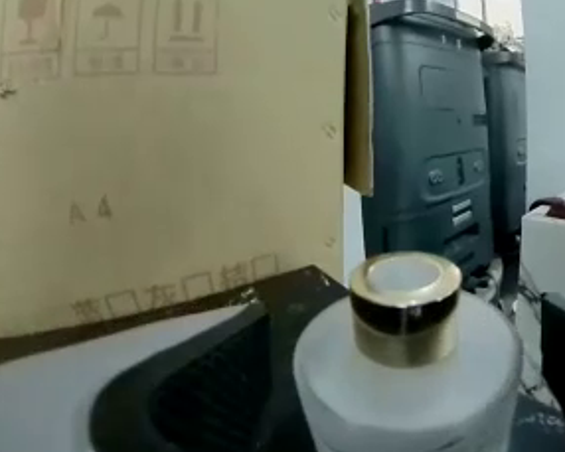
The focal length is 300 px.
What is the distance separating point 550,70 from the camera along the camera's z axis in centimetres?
61.9

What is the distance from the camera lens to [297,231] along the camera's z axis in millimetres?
335

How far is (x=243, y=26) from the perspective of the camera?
236mm

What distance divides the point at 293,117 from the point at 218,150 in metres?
0.08

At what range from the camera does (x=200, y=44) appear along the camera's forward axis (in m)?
0.23

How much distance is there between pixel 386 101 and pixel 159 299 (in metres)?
0.66

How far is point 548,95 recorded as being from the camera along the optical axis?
0.66 m

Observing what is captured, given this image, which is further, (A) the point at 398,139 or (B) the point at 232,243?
(A) the point at 398,139

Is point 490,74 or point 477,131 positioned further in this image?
point 490,74

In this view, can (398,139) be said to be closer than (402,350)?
No

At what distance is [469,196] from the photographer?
2.633ft

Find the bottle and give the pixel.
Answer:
(409, 421)

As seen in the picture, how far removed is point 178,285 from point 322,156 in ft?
0.63

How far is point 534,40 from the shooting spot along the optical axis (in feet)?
2.08

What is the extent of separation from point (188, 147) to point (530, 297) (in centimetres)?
64.0

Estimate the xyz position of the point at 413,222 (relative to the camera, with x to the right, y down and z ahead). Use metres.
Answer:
(0.343, -0.002, 0.746)

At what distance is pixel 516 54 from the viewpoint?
2.902 feet

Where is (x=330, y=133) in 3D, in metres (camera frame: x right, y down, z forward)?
(0.048, -0.099, 0.309)
